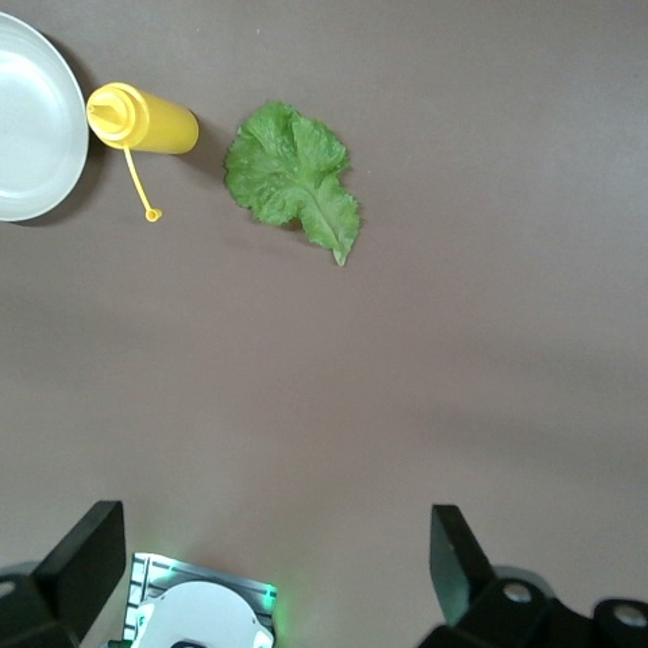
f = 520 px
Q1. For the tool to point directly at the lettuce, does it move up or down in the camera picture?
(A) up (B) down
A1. (A)

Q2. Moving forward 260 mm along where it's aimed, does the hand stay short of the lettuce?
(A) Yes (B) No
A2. (A)

